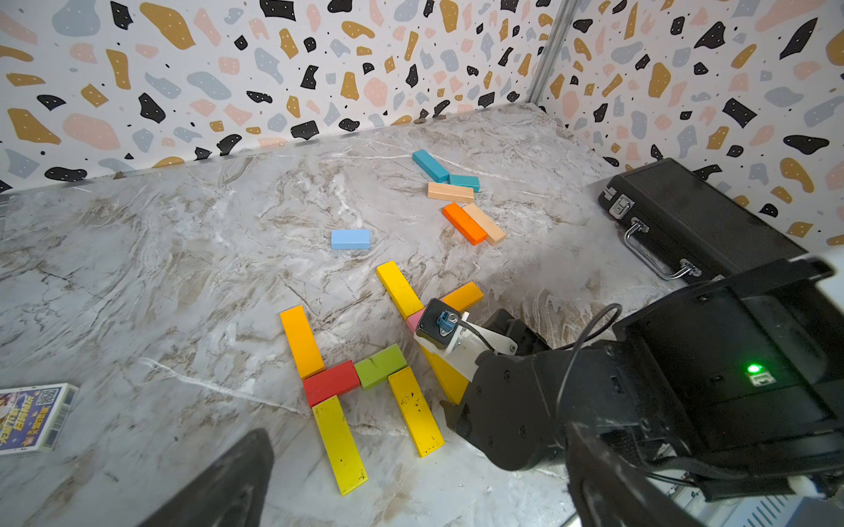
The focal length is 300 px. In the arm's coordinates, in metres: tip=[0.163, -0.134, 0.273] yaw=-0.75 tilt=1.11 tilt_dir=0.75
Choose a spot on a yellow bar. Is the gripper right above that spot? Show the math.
Yellow bar: at (344, 456)
Spot straight below the gripper: (380, 489)
Error right in the image ≈ -0.040 m
Error up in the image ≈ 0.025 m
Image right, in the arm's axes = (cos(yaw), sin(yaw)) = (cos(-0.75), sin(-0.75)) = (0.732, -0.682)
Image up, in the arm's axes = (-sin(yaw), cos(yaw)) = (0.682, 0.732)
Move = error right × image right + error up × image up = -0.040 × (0.732, -0.682) + 0.025 × (0.682, 0.732) = (-0.012, 0.046) m
Goal = tip + move = (0.163, -0.134) + (-0.012, 0.046) = (0.151, -0.088) m
Length of the move = √((-0.012)² + 0.046²) = 0.048 m
Lined up (within 0.02 m)? 0.048 ≥ 0.02, so no
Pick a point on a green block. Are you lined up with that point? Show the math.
Green block: at (385, 363)
Spot straight below the gripper: (380, 489)
Error right in the image ≈ -0.004 m
Error up in the image ≈ 0.119 m
Image right, in the arm's axes = (cos(yaw), sin(yaw)) = (cos(-0.75), sin(-0.75)) = (0.732, -0.682)
Image up, in the arm's axes = (-sin(yaw), cos(yaw)) = (0.682, 0.732)
Move = error right × image right + error up × image up = -0.004 × (0.732, -0.682) + 0.119 × (0.682, 0.732) = (0.078, 0.090) m
Goal = tip + move = (0.163, -0.134) + (0.078, 0.090) = (0.241, -0.044) m
Length of the move = √(0.078² + 0.090²) = 0.119 m
Lined up (within 0.02 m)? 0.119 ≥ 0.02, so no
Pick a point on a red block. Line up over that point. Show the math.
Red block: at (335, 381)
Spot straight below the gripper: (380, 489)
Error right in the image ≈ -0.061 m
Error up in the image ≈ 0.096 m
Image right, in the arm's axes = (cos(yaw), sin(yaw)) = (cos(-0.75), sin(-0.75)) = (0.732, -0.682)
Image up, in the arm's axes = (-sin(yaw), cos(yaw)) = (0.682, 0.732)
Move = error right × image right + error up × image up = -0.061 × (0.732, -0.682) + 0.096 × (0.682, 0.732) = (0.021, 0.112) m
Goal = tip + move = (0.163, -0.134) + (0.021, 0.112) = (0.184, -0.022) m
Length of the move = √(0.021² + 0.112²) = 0.114 m
Already lined up (within 0.02 m)? 0.114 ≥ 0.02, so no
